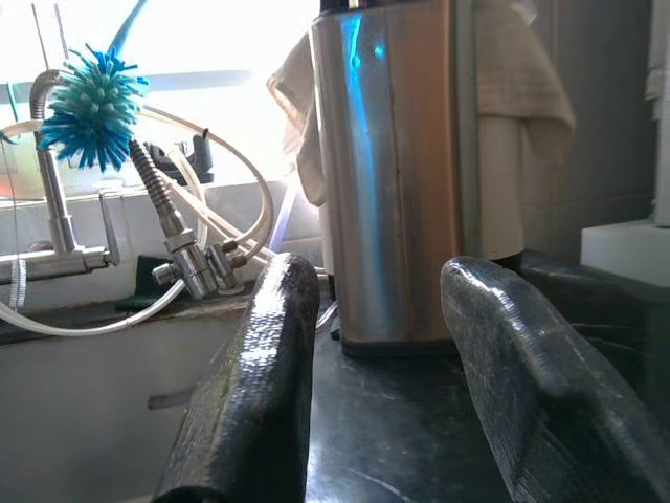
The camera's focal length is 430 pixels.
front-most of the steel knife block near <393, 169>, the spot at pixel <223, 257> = the steel knife block near <393, 169>
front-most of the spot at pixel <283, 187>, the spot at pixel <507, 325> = the spot at pixel <507, 325>
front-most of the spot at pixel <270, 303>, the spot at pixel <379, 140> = the spot at pixel <270, 303>
